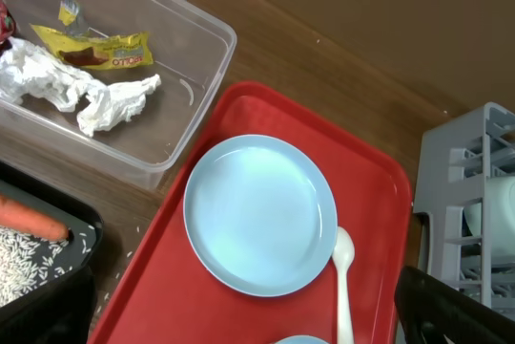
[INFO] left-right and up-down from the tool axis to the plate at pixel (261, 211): 2 cm right, 13 cm down
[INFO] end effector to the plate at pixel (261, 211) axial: 24 cm
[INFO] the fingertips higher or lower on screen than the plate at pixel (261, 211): lower
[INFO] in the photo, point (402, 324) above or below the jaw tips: below
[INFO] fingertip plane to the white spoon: 23 cm
